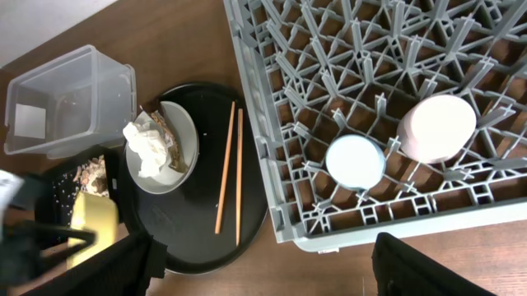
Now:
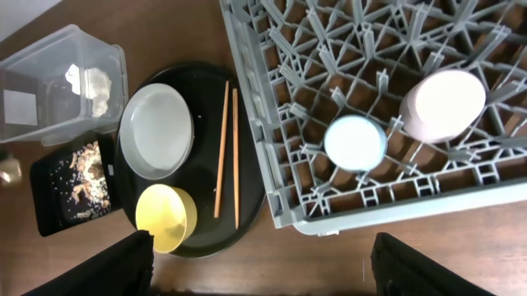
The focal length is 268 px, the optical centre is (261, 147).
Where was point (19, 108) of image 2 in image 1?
[29, 121]
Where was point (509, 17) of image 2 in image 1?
[495, 50]
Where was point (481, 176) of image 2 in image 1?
[476, 196]
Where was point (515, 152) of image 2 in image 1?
[507, 174]
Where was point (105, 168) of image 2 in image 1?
[109, 181]
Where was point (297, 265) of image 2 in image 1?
[297, 284]
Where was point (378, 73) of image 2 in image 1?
[376, 96]
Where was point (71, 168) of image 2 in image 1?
[74, 181]
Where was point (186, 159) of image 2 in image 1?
[190, 175]
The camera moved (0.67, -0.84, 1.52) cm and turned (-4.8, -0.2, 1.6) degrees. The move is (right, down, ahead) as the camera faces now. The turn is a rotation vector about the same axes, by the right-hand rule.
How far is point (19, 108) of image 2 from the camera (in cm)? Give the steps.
Same point in image 1: (29, 121)
Lens distortion: small
With the camera's turn undone = (29, 121) rotated by (4.8, 0.2, -1.6) degrees = (27, 105)
Parallax in x = 27 - 19 = 8 px, too small to triangulate
Depth: about 65.3 cm
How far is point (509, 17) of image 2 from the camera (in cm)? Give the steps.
Same point in image 1: (495, 50)
Lens distortion: small
With the camera's turn undone = (495, 50) rotated by (4.8, 0.2, -1.6) degrees = (502, 17)
Parallax in x = 502 - 509 = -7 px, too small to triangulate
Depth: about 31.4 cm
